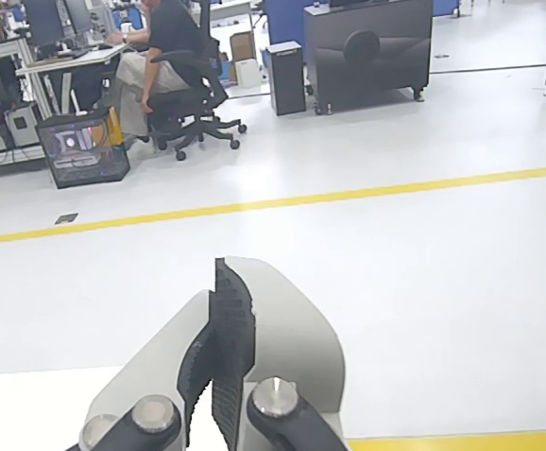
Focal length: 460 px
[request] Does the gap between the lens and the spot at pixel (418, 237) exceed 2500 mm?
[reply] No
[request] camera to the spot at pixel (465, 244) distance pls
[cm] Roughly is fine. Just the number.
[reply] 180
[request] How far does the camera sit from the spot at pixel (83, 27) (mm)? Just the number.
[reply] 3207
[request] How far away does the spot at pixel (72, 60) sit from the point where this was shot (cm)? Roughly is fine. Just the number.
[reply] 286
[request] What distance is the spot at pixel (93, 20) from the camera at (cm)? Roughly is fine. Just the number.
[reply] 351
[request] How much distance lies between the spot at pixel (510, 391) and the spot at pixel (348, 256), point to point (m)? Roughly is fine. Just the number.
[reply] 0.79
